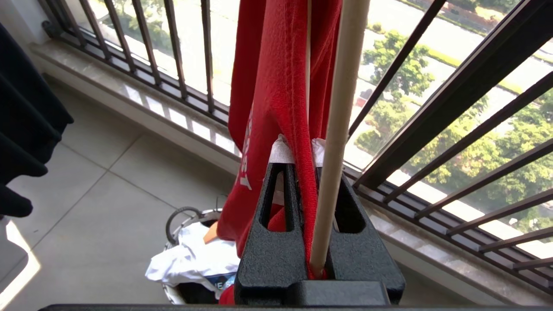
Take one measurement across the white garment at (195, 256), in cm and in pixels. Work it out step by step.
Real span ≈ 16.9 cm
Edges: (188, 282), (205, 226)
Apparent span = √((205 - 188)² + (282 - 226)²) = 59 px
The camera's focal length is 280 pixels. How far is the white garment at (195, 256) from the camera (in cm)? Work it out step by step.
Depth = focal length · real span / apparent span = 280 · 16.9 / 59 = 80.2 cm
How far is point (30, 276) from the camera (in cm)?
102.9
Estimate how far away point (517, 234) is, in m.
0.925
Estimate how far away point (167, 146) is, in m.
1.393
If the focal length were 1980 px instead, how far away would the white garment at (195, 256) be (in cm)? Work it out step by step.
Depth = focal length · real span / apparent span = 1980 · 16.9 / 59 = 567.2 cm
